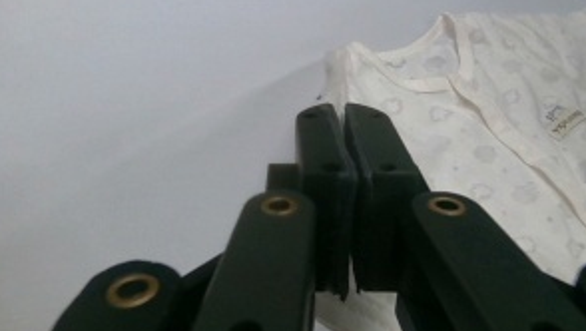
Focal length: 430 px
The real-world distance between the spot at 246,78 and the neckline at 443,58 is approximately 16 cm.
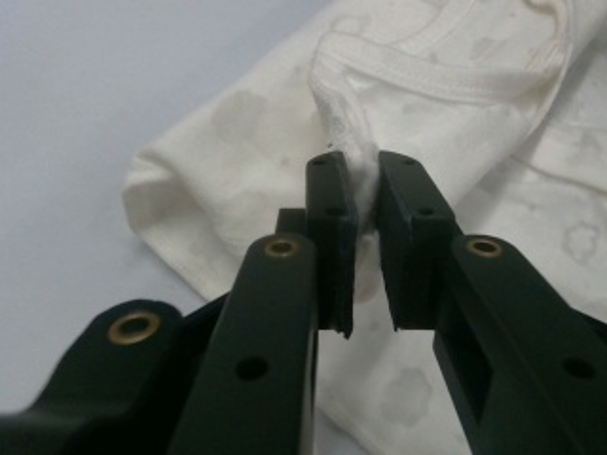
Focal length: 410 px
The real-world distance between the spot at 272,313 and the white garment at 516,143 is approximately 13 cm.
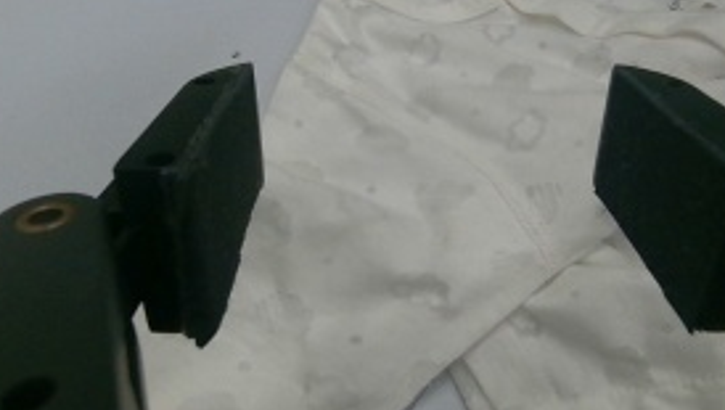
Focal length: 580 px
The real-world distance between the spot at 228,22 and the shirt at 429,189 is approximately 12 cm.
